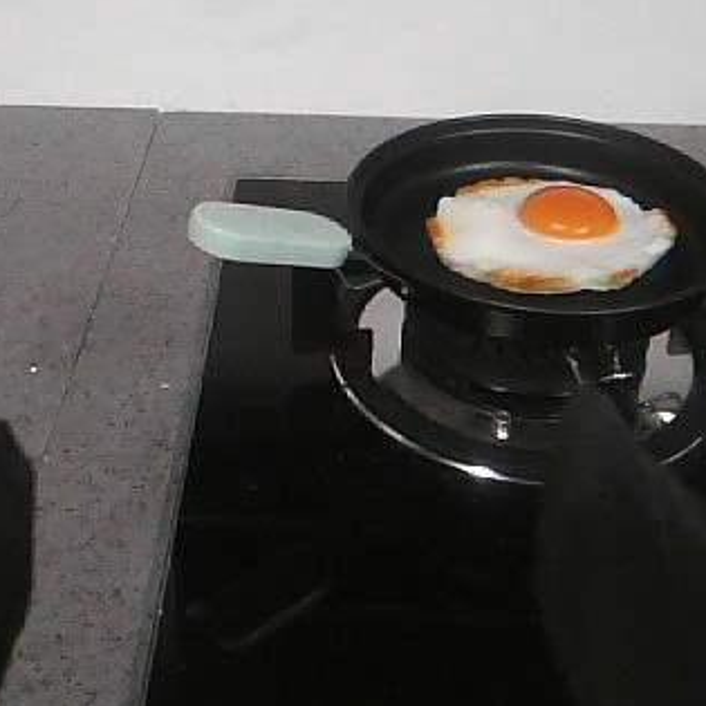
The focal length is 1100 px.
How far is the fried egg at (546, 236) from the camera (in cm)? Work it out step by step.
True size ≈ 10.1 cm
Opposite edges: (428, 228), (669, 246)
Apparent size = √((669 − 428)² + (246 − 228)²) = 242 px
Depth = focal length × true size / apparent size = 1100 × 10.1 / 242 = 45.9 cm
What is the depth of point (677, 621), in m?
0.094
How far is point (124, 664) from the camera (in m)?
0.377
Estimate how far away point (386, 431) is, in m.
0.464
